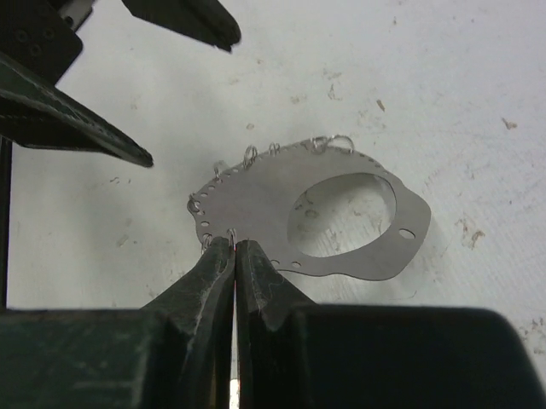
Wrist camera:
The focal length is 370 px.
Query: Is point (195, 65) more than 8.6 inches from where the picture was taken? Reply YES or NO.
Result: YES
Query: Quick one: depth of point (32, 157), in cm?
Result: 35.2 centimetres
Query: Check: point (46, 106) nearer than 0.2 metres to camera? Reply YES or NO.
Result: YES
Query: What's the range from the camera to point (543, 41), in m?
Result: 0.316 metres
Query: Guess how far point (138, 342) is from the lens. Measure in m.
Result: 0.036 metres
